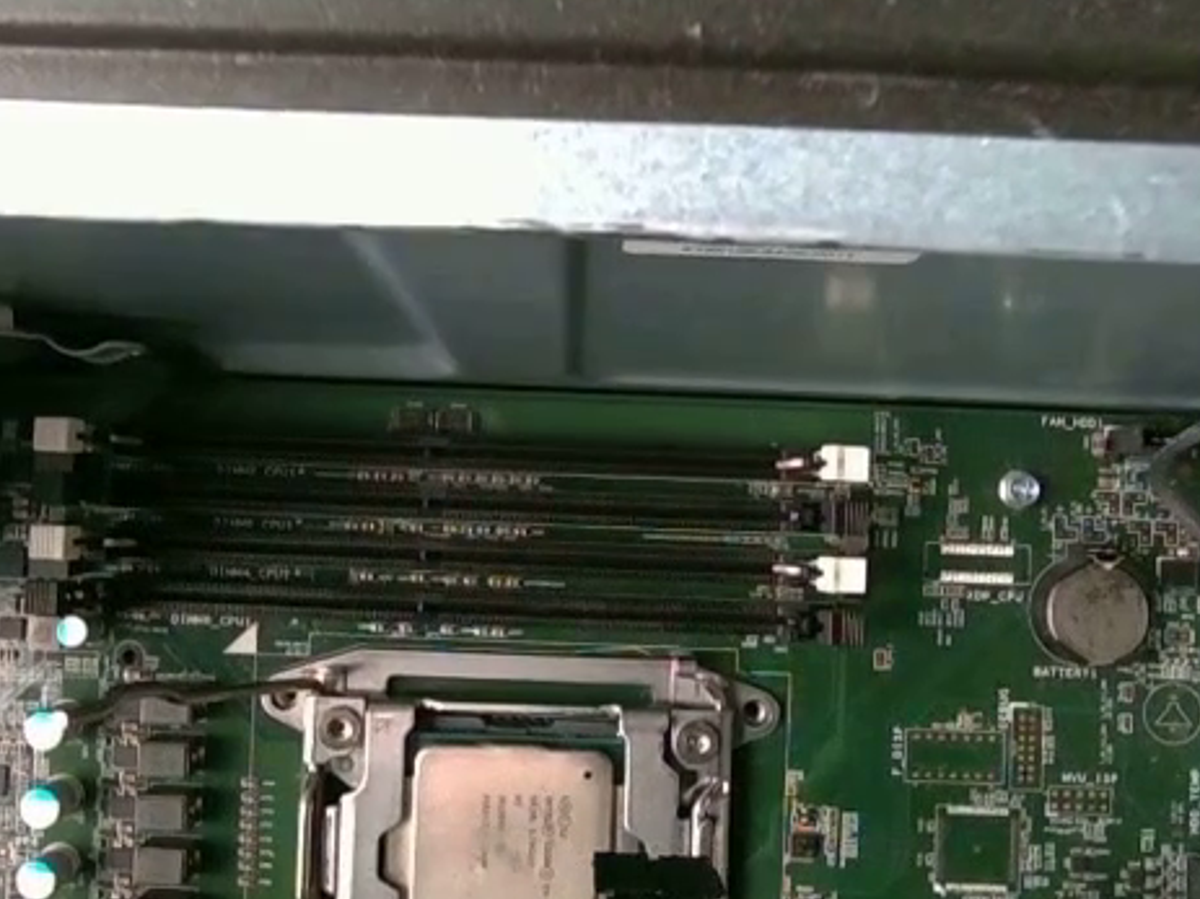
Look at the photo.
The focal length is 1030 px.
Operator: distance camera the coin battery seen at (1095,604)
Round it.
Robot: 20 cm
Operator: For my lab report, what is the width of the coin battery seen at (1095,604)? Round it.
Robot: 2 cm
